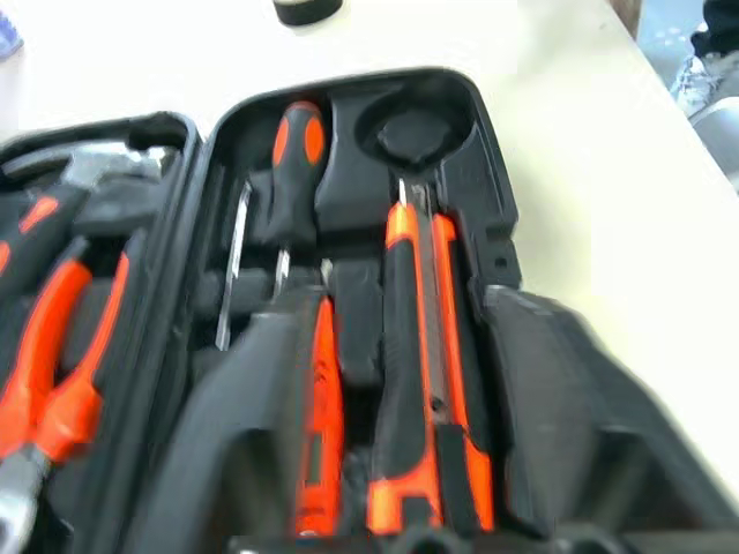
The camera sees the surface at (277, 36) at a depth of 314 millimeters.
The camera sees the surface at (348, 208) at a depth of 199 millimeters.
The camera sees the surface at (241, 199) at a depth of 220 millimeters.
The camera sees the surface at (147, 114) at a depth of 256 millimeters.
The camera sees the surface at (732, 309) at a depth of 150 millimeters.
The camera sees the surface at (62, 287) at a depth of 204 millimeters.
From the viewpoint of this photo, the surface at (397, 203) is 190 millimeters away.
